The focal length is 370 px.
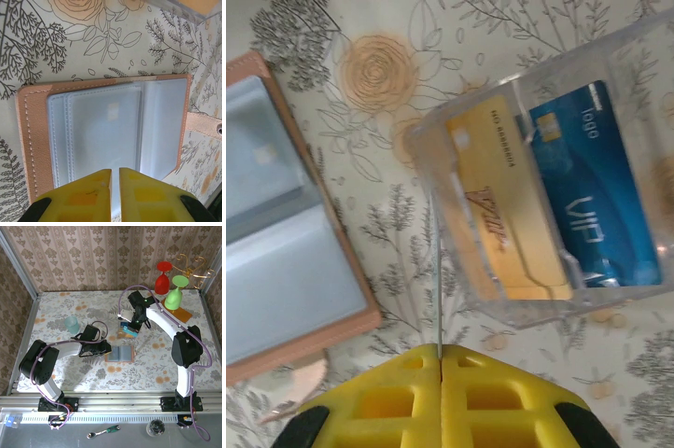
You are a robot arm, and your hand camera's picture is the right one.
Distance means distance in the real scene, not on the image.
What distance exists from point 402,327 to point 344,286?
0.042 m

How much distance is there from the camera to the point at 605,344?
21.3cm

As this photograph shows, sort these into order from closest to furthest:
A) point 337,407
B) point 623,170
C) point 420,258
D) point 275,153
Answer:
point 337,407
point 623,170
point 275,153
point 420,258

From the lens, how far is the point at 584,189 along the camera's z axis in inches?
5.99

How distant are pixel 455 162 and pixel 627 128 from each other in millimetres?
96

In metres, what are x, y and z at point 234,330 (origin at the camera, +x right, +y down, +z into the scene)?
(-0.120, 0.059, 0.196)

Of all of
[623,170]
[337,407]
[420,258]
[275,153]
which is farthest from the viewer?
[420,258]

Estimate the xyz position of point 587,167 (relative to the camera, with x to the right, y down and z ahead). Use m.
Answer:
(0.056, -0.023, 0.149)

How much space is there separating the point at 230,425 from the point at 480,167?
8.47 inches

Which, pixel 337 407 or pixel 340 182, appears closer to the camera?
pixel 337 407

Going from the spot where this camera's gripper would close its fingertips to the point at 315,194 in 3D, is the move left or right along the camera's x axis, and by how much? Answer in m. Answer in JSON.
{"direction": "left", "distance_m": 0.068}

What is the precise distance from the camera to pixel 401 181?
0.197 m

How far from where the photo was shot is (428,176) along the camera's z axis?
0.196 metres

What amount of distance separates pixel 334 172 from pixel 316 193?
0.016 m

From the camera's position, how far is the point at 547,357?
0.213m

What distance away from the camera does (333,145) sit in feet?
0.634

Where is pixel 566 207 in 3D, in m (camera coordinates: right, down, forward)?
(0.050, -0.007, 0.158)

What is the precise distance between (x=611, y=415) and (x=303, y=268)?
19.8 cm

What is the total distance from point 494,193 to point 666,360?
149 millimetres

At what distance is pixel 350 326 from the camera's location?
7.92 inches

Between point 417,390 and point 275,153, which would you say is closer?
point 417,390

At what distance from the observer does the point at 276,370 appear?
21.0 centimetres

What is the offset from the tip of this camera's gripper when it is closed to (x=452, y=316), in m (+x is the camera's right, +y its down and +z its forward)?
(0.004, 0.017, 0.115)

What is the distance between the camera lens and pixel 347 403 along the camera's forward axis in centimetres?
6.3

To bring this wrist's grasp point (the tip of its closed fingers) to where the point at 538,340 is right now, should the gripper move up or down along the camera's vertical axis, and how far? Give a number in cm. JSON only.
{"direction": "down", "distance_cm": 3.1}

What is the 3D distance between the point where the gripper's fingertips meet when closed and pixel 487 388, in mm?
24

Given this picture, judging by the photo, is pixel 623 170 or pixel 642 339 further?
pixel 642 339
